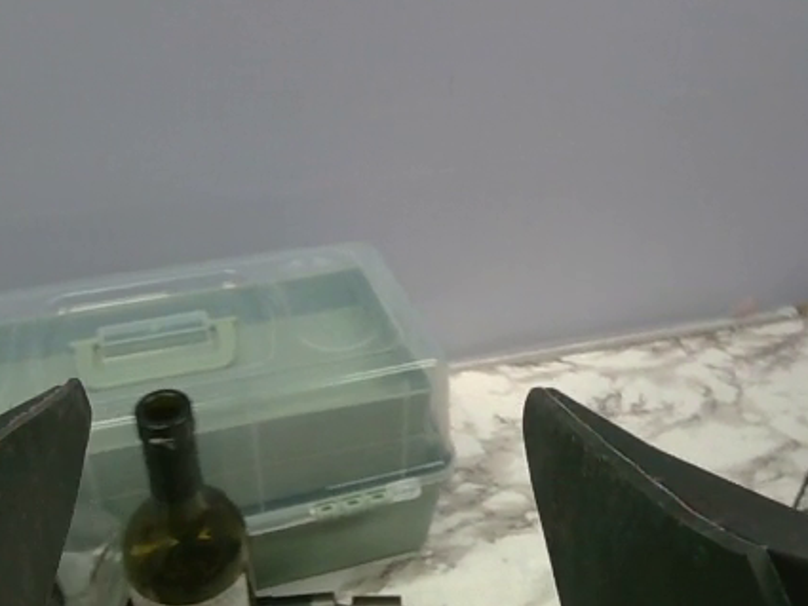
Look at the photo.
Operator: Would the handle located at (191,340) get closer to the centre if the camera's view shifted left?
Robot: yes
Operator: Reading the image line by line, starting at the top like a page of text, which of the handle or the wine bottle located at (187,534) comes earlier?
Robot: the handle
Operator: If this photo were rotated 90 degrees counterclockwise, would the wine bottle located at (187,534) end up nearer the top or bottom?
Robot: bottom
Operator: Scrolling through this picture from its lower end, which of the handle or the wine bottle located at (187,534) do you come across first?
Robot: the wine bottle
